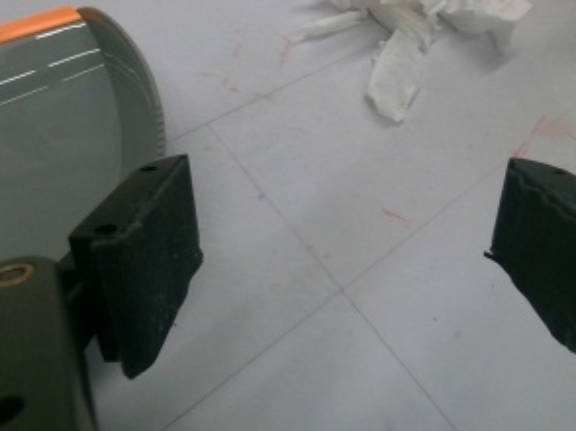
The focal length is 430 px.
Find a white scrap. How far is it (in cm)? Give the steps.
Pixel: (394, 77)
Endpoints: (374, 64), (415, 84)
Apparent size = √((415 − 374)² + (84 − 64)²) = 46 px
Actual size ≈ 2.3 cm
Distance = focal length × actual size ÷ apparent size = 430 × 2.3 ÷ 46 = 21.5 cm
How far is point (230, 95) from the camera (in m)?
0.194
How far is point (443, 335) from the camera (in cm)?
16.3
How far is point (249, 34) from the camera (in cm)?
21.4
